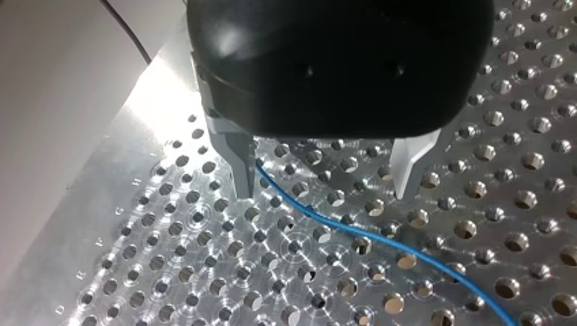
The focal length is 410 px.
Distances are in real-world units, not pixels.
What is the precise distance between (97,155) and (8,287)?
9.3 centimetres

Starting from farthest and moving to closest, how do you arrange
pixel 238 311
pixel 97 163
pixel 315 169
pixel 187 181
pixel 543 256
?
pixel 97 163 → pixel 187 181 → pixel 315 169 → pixel 238 311 → pixel 543 256

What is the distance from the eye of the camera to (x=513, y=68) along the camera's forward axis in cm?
21.0

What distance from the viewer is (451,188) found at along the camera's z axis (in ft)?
0.623

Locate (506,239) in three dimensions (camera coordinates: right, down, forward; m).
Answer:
(0.089, 0.027, 0.173)

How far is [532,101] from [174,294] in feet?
0.650

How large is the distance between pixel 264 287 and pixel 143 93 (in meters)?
0.172

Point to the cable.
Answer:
[354,231]

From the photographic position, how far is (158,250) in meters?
0.223

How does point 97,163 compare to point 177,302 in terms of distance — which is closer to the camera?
point 177,302

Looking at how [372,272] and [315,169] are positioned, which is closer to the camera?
[372,272]

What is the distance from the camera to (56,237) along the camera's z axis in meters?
0.250

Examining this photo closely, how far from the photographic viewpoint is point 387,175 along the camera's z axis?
0.206m

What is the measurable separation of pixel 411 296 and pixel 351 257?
0.031 meters

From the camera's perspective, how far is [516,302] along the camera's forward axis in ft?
0.526

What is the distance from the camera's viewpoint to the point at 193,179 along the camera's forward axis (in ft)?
0.787

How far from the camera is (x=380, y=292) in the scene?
0.178 meters

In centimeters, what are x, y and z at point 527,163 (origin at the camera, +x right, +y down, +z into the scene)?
(10.8, -0.6, 19.1)
